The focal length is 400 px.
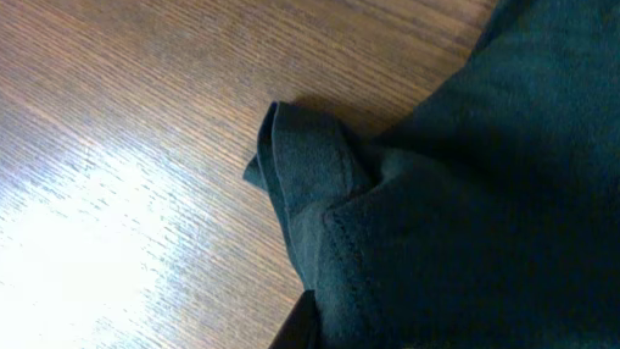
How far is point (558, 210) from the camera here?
0.480ft

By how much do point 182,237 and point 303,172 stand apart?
0.070m

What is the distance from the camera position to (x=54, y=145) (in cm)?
20.4

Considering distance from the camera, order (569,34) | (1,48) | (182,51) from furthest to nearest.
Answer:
(1,48) → (182,51) → (569,34)

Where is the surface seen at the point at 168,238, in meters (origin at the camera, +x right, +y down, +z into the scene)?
(-0.066, 0.030, 0.190)

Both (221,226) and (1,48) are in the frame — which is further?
(1,48)

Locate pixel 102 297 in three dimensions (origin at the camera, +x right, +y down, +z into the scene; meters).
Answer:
(-0.103, 0.061, 0.204)

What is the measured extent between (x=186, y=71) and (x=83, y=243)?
4.03 inches

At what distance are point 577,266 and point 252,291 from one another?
13.4cm

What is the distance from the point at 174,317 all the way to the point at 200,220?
0.166 ft

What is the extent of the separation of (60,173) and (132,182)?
42 mm

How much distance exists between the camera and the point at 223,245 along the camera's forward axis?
0.182 meters

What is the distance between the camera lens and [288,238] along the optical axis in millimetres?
169

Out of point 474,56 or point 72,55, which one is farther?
point 72,55

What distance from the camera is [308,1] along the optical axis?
160 mm

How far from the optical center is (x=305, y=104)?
165 mm

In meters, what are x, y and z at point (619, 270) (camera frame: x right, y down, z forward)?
(0.118, 0.037, 0.142)

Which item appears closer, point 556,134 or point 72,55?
point 556,134

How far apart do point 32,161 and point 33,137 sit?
0.012 m

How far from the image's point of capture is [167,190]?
0.615ft

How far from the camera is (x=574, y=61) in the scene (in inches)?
5.44

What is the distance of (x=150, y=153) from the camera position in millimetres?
188

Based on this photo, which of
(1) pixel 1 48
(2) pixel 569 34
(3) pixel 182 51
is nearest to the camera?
(2) pixel 569 34
